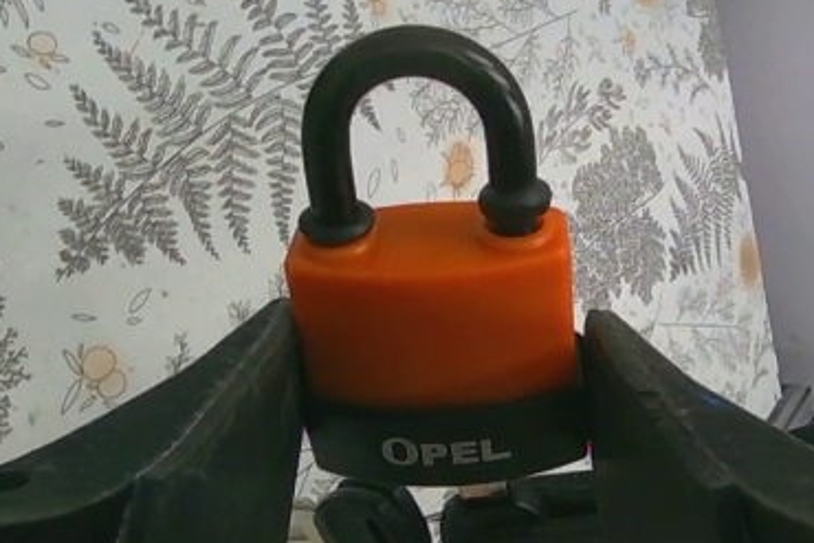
(1) In standard image coordinates, where y grows downward, which of the orange padlock or the black shackle has the smaller y value?
Solution: the black shackle
(2) If this photo were flipped upside down, would the black shackle appear above the orange padlock?
Solution: no
